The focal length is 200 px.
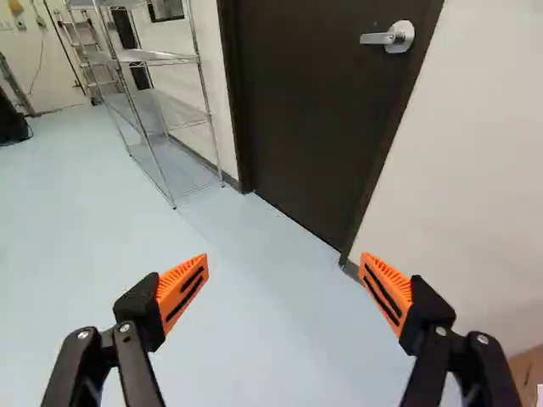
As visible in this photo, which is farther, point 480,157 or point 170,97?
point 170,97

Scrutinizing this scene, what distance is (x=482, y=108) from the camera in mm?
445

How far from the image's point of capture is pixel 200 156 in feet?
5.791

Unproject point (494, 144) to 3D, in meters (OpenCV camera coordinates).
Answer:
(0.499, -0.158, 0.457)

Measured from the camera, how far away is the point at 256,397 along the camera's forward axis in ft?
2.197

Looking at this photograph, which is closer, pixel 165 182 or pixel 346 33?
pixel 346 33

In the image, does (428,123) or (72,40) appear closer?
(428,123)

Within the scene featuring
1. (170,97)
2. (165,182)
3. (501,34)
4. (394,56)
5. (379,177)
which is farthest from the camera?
(170,97)

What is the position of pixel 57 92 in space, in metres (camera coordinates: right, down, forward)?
(-3.694, -1.987, 3.204)

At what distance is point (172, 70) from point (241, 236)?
129.5cm

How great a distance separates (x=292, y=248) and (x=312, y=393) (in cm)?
62.6

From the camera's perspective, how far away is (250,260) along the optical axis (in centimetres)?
108.0

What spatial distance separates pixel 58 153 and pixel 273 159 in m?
2.537

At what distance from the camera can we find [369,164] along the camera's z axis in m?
0.762

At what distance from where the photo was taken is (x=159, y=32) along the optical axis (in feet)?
4.298

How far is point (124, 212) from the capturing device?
1377 millimetres

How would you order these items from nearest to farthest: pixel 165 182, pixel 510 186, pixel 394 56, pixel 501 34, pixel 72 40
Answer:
1. pixel 501 34
2. pixel 510 186
3. pixel 394 56
4. pixel 165 182
5. pixel 72 40

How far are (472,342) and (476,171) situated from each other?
59.4 cm

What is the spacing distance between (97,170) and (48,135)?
5.351 feet

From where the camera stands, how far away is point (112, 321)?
850 mm

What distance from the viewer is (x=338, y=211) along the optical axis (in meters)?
0.985

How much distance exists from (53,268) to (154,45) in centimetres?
160.1

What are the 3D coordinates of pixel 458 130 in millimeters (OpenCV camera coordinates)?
(446, -204, 495)
